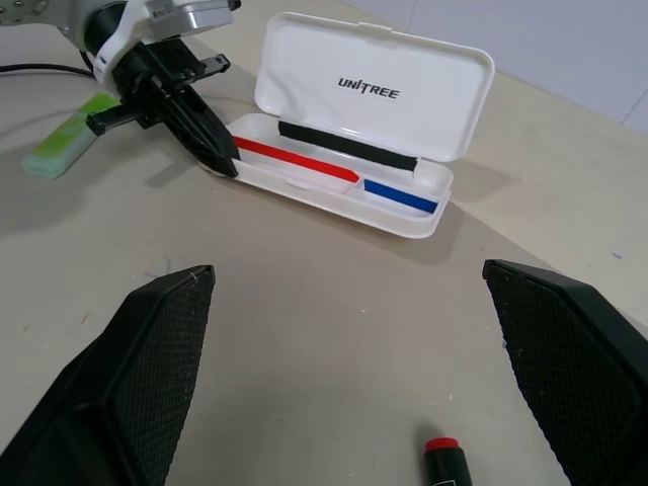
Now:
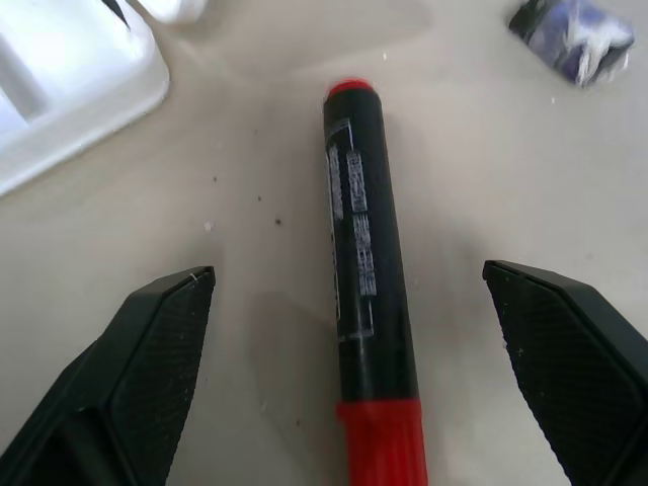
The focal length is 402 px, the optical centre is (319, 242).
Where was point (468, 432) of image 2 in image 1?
out of view
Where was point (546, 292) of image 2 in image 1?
on the gripper
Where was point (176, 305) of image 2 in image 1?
on the gripper
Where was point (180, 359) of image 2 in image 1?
on the gripper
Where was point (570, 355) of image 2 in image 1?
on the gripper
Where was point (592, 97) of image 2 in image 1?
hidden
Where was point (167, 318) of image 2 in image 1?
on the gripper
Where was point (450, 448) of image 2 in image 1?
out of view
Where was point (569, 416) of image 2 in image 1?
on the gripper
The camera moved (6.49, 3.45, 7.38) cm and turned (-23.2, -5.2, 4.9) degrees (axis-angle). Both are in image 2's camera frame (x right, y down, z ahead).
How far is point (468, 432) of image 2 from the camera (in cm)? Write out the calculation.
In image 1: out of view, so can't triangulate
Depth ~ 9.9 cm
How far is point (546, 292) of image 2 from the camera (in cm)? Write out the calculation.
In image 1: it moves with the camera, so can't triangulate
Depth ~ 7.6 cm
